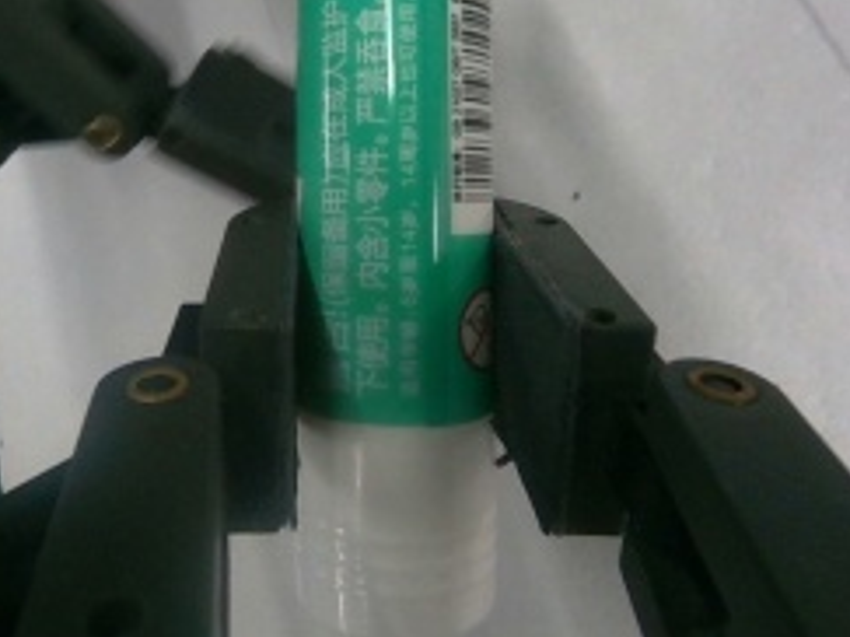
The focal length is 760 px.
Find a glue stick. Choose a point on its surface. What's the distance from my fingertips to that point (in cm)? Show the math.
Where the fingertips would meet: pixel (384, 264), depth: about 11.2 cm
Glue stick: pixel (393, 565), depth: about 8.3 cm
Forward = object depth - fingertip depth = 8.3 - 11.2 = -2.9 cm
Right of the fingertips: about -0.1 cm
Down from the fingertips: about 3.1 cm
Total distance = sqrt(forward^2 + right^2 + down^2) = sqrt((-2.9)^2 + (-0.1)^2 + 3.1^2) = 4.2 cm
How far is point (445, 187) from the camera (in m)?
0.078
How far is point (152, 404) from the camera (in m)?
0.064
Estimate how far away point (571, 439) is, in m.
0.069
